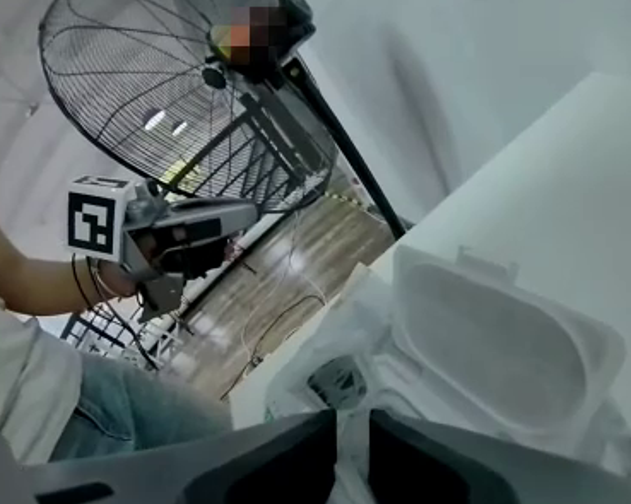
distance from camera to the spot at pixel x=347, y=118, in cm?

100.0

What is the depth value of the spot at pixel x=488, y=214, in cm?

17.2

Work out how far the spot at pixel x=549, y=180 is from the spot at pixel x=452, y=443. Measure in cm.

20.7

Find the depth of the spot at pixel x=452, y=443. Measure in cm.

6.1

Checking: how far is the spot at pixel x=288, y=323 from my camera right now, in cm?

143.3

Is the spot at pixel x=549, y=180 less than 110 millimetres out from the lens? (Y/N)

N

